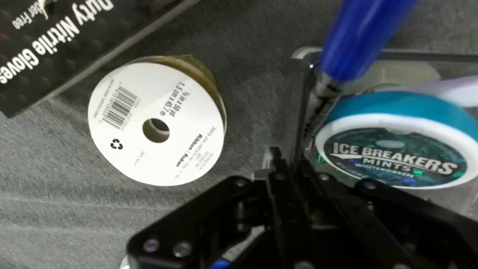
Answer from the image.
Operator: Set the gripper width for the ribbon spool @ (167, 107): how wide is it (inches)? A rough figure will do. Answer in JSON.
Robot: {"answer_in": 4}
Operator: Compare the depth of the ribbon spool @ (167, 107) and the mint tin @ (396, 153); which is closer to the camera? Answer in JSON.
Robot: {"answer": "mint tin"}
